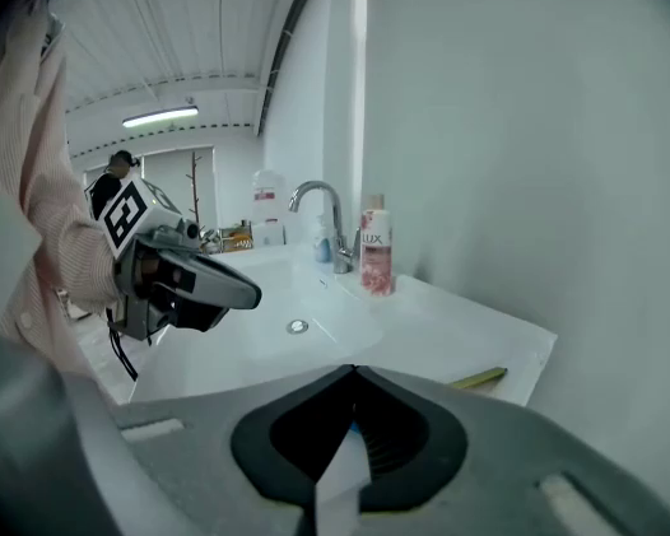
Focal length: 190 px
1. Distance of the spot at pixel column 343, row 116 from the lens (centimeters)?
70.5 centimeters
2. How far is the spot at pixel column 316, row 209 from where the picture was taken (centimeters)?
86.8 centimeters
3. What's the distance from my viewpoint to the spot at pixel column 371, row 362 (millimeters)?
253 millimeters
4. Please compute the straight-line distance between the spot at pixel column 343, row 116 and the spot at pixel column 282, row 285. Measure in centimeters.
76.5 centimeters
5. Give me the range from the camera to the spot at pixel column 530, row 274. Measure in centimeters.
25.6 centimeters
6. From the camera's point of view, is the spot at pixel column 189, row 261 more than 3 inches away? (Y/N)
Y
